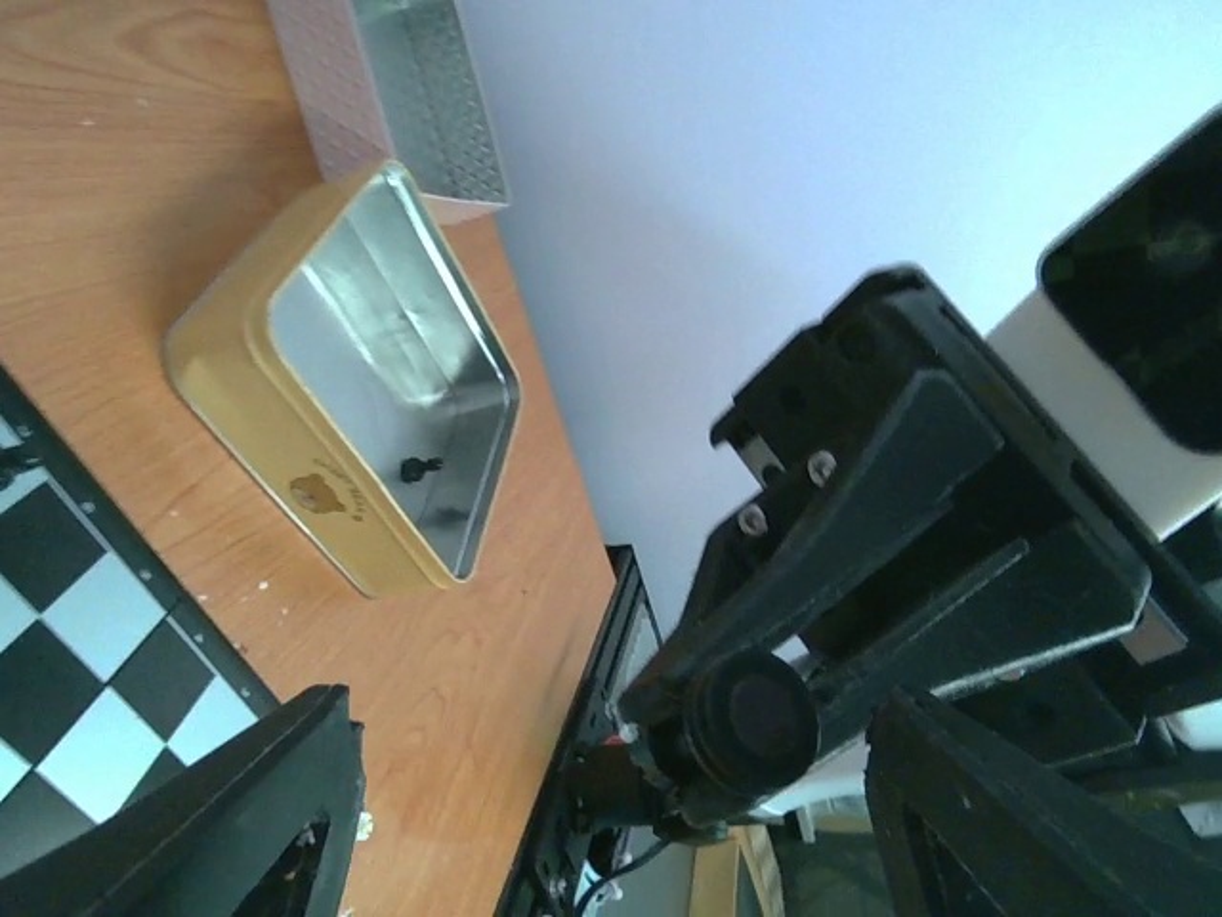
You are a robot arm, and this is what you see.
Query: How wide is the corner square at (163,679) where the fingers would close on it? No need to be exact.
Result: Roughly 3 cm
